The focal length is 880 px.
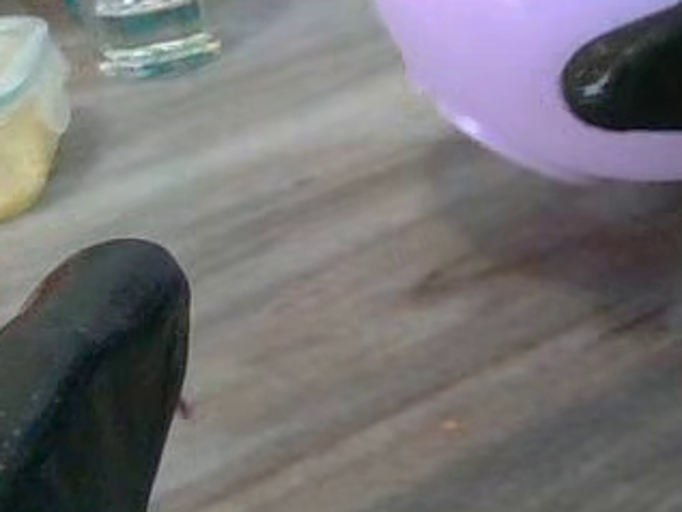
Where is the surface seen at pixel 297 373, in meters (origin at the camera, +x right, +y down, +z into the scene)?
(-0.010, 0.028, 0.209)

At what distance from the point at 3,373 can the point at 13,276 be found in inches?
8.14

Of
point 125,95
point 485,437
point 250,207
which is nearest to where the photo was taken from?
point 485,437

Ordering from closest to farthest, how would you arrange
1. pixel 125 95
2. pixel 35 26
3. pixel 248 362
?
pixel 248 362, pixel 35 26, pixel 125 95

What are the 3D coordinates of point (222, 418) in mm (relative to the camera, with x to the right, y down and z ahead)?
(-26, 37, 199)

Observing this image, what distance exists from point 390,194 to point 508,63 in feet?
0.328

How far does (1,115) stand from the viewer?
28.4 cm

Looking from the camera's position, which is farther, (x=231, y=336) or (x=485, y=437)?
(x=231, y=336)

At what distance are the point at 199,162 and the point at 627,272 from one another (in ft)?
0.523

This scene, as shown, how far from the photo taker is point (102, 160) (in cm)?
32.6

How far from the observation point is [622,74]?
0.154m

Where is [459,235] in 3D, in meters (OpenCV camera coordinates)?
(0.035, -0.006, 0.250)

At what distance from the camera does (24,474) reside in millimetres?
64

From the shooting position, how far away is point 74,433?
0.230 feet

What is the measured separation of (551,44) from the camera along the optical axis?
169mm

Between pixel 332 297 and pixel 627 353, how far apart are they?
78mm

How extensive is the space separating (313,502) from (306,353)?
0.047 meters

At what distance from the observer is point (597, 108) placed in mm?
160

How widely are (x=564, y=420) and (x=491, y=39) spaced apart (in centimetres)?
8.2

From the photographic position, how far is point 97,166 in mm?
321

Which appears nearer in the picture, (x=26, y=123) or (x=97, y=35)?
(x=26, y=123)

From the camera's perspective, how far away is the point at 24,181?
0.970 ft

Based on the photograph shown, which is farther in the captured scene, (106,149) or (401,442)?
(106,149)
